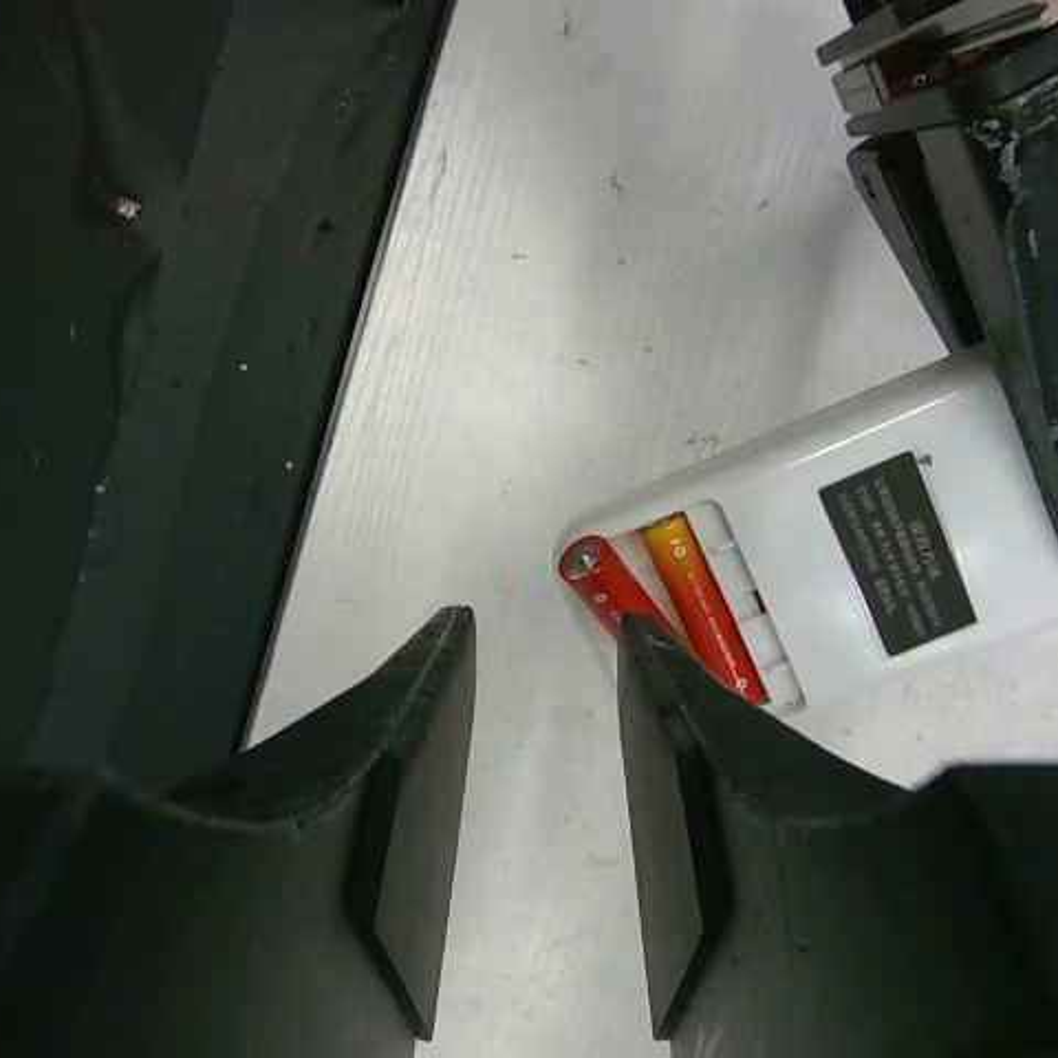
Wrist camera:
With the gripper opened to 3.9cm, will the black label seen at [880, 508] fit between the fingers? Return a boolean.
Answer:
True
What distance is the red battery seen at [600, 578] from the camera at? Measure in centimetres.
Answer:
15.7cm
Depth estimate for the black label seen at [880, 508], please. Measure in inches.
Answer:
6.0in
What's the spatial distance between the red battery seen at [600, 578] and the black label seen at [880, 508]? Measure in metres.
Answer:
0.051m
